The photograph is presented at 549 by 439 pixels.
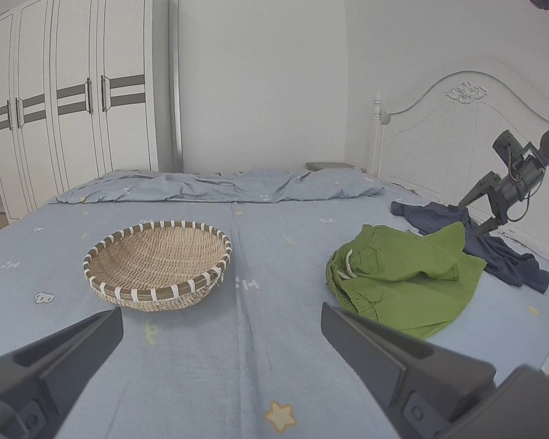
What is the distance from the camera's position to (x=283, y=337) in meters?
0.32

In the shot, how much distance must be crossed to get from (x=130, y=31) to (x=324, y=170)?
1.48 metres

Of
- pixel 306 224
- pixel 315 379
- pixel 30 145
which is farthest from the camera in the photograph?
pixel 30 145

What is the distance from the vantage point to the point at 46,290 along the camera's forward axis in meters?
0.28

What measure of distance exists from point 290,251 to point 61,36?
1916mm

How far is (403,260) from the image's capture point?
43.1 cm

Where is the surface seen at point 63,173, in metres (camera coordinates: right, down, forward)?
(-1.481, -0.310, 1.065)

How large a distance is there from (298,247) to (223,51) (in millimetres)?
1784

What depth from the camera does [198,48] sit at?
1.41 meters

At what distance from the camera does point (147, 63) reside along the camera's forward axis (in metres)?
0.98

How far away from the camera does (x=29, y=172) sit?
96.1 centimetres

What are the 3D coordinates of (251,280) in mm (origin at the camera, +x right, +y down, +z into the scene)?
(-44, 122, 432)

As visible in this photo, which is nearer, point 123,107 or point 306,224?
point 306,224

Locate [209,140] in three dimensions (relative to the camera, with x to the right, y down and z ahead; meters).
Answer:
(-0.546, -0.687, 1.742)

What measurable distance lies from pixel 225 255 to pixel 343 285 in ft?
0.68

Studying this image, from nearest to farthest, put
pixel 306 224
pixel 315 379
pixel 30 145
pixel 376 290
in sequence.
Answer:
pixel 315 379
pixel 376 290
pixel 306 224
pixel 30 145

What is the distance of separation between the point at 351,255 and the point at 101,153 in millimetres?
1532

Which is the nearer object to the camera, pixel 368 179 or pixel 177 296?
pixel 177 296

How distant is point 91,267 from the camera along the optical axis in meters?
0.29

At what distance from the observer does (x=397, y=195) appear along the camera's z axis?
1.10 meters

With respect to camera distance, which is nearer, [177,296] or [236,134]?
[177,296]

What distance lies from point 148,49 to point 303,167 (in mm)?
1576

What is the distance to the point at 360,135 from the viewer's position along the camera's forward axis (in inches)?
70.46
